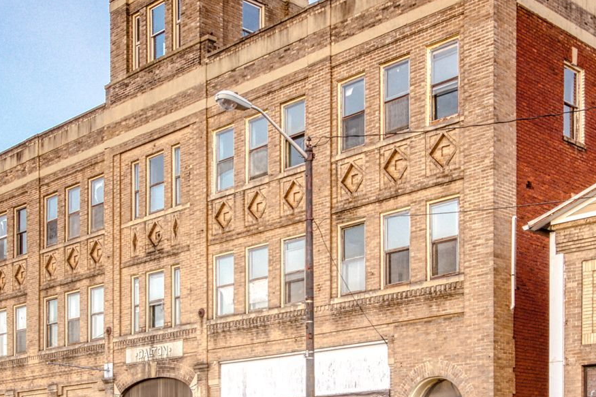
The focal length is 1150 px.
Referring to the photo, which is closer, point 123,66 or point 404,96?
point 404,96

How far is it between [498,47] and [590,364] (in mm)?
6653

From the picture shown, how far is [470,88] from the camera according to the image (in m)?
23.0

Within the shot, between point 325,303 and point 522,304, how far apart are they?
465cm

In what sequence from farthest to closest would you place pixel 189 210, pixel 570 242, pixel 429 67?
pixel 189 210
pixel 429 67
pixel 570 242

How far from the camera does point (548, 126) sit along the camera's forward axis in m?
24.3

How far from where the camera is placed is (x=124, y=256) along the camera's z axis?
106 feet

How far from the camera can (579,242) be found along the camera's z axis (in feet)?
66.3

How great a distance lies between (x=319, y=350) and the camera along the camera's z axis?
25459mm

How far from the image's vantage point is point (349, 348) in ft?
81.3

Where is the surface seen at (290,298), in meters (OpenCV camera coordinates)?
(-0.17, 2.32, 26.59)

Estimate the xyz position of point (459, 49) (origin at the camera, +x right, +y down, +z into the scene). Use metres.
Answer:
(3.23, -2.98, 23.45)

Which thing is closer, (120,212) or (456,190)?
(456,190)

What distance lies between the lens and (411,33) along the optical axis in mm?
24486

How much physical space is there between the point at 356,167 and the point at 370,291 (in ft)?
9.28

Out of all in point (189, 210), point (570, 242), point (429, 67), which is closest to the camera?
point (570, 242)

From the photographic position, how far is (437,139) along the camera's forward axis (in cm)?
2366

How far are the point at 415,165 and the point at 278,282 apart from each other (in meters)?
4.81

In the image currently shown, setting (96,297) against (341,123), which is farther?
(96,297)

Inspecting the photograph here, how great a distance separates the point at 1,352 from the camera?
38.1 m

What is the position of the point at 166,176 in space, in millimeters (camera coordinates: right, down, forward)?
(-3544, -603, 31037)

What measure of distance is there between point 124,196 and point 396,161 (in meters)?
10.6

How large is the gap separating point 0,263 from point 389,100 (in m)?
18.4
